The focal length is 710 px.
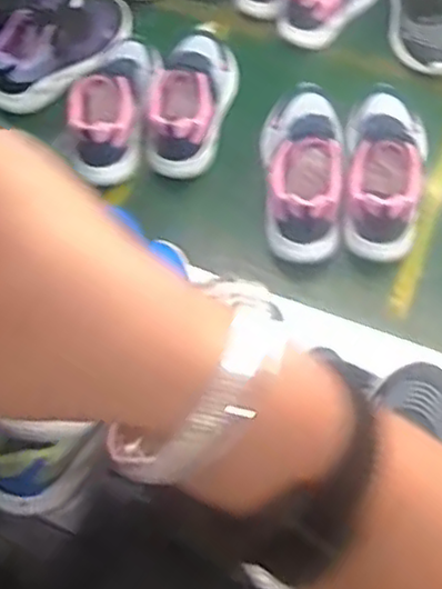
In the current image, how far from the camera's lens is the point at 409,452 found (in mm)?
239

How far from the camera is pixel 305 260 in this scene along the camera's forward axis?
787 mm

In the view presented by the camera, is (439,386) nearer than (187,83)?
Yes

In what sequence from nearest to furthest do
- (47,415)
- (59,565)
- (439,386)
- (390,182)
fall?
(47,415) → (439,386) → (390,182) → (59,565)

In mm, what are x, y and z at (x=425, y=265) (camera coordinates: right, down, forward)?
(235, -33, 806)

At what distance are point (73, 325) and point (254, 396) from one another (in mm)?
52

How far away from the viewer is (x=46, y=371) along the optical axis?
0.599 feet

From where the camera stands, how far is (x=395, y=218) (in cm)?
72.6

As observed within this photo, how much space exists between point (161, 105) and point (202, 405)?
0.683m

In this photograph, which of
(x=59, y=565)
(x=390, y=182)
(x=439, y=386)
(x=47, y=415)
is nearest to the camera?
(x=47, y=415)

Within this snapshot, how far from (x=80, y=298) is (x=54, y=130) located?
78.9cm

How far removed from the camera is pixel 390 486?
0.237m

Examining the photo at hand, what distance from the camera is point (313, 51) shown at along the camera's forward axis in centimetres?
93.1

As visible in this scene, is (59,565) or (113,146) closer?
(113,146)

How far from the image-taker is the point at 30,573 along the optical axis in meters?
1.333

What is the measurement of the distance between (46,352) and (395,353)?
570 millimetres

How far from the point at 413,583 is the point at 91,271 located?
156mm

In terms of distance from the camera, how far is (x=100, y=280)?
7.03 inches

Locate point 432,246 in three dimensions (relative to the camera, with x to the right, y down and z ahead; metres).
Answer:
(0.244, -0.054, 0.805)

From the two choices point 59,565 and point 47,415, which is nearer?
point 47,415

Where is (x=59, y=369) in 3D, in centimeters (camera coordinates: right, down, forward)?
(-3.8, 1.7, 18.4)

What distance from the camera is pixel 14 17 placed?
34.24 inches

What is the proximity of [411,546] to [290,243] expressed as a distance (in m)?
0.555
